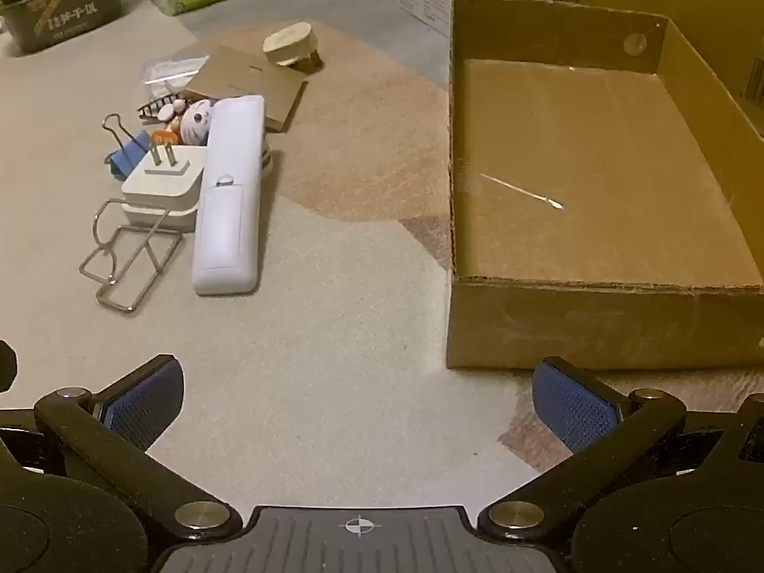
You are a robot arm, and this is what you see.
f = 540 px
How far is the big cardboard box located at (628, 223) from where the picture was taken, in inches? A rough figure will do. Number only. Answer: 12
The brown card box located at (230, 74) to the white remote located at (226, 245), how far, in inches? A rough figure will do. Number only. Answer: 8
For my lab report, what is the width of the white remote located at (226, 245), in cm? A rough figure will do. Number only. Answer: 4
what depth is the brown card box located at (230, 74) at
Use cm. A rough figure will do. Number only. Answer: 43
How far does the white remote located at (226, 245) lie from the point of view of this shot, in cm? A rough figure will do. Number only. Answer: 30
